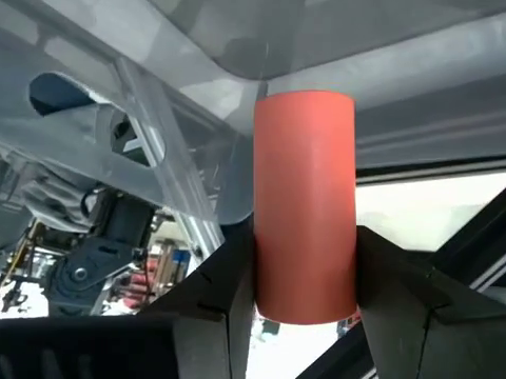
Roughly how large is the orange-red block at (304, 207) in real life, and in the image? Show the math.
Real span ≈ 6.2 cm
Opposite edges: (303, 91), (306, 324)
Span in pixels = sqrt((306 - 303)^2 + (324 - 91)^2) = 233 px
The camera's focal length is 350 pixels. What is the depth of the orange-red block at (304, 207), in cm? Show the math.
Depth = focal length * real span / span in pixels = 350 * 6.2 / 233 = 9.3 cm
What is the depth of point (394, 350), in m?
0.076
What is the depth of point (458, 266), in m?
0.143
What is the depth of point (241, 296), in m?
0.074
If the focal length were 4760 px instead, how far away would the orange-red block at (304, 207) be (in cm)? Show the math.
Depth = focal length * real span / span in pixels = 4760 * 6.2 / 233 = 126.7 cm
